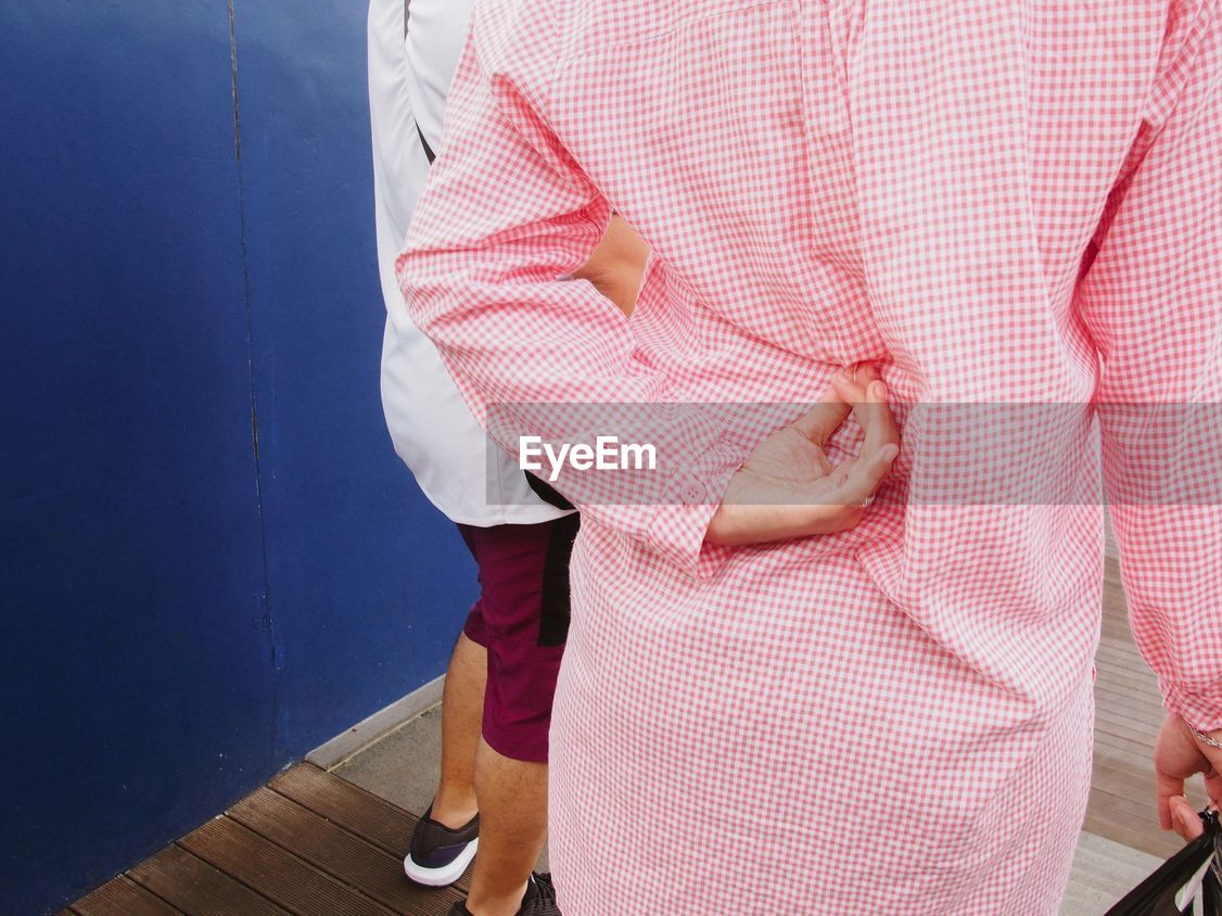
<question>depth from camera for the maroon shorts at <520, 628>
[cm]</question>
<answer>144.9cm</answer>
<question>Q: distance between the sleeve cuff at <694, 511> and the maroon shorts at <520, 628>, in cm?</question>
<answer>60.6cm</answer>
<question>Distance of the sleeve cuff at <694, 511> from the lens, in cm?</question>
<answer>89.0cm</answer>
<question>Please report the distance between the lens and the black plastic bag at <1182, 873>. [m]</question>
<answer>1.059m</answer>
